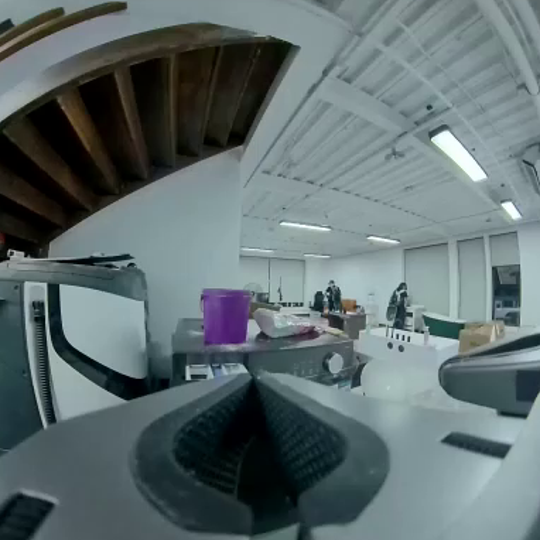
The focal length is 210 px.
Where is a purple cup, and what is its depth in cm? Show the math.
Pixel: (225, 317)
Edge pixels: (202, 317), (248, 317)
Size in the image = 248 - 202 = 46 px
Actual size ≈ 14.1 cm
Distance = focal length · actual size / size in the image = 210 · 14.1 / 46 = 64.4 cm
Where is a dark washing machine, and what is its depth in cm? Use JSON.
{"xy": [259, 356], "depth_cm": 57.4}
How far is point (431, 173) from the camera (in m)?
2.223
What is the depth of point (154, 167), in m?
1.773
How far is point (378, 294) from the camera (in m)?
5.468
